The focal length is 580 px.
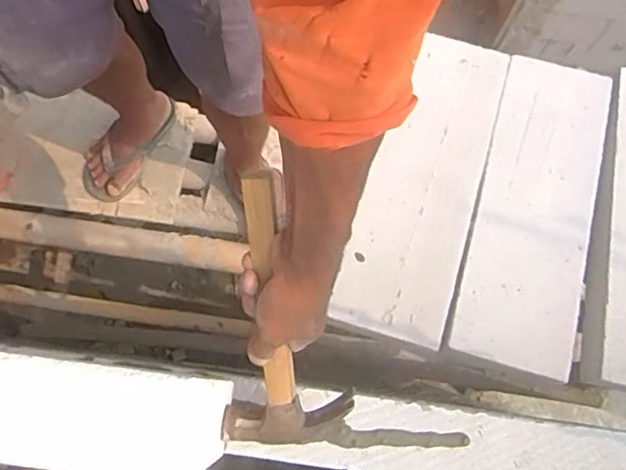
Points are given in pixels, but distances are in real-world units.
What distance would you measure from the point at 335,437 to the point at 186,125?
744mm

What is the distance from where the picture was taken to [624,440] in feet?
1.968

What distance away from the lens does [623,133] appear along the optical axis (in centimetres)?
105.6

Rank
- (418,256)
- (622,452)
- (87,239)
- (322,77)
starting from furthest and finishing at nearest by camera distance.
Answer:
(87,239), (418,256), (622,452), (322,77)

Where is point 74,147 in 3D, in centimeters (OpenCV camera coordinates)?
(-47.2, -17.3, 114.4)

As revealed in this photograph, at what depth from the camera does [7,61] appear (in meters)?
0.651

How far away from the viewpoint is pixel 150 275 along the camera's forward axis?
2.521 m

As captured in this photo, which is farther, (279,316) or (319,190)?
(279,316)

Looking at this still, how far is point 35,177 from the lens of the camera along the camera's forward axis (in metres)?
1.097

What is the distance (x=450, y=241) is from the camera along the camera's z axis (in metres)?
0.999

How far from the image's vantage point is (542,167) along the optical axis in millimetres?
1042

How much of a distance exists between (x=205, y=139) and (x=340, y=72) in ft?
2.873

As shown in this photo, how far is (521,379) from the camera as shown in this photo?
4.528ft

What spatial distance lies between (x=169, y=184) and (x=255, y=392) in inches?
23.84

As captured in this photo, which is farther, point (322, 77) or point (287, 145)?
point (287, 145)

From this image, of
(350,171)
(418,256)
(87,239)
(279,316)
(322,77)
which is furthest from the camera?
(87,239)

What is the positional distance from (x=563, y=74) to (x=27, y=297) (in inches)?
49.86

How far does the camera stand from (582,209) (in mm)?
1022

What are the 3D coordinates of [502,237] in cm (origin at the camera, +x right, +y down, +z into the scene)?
(33.0, 0.4, 100.5)

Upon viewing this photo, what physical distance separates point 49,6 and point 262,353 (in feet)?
1.281

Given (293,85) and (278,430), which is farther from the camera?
(278,430)

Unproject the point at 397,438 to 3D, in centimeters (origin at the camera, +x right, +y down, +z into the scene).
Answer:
(8.7, 21.0, 59.7)

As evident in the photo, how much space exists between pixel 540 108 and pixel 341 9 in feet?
3.017
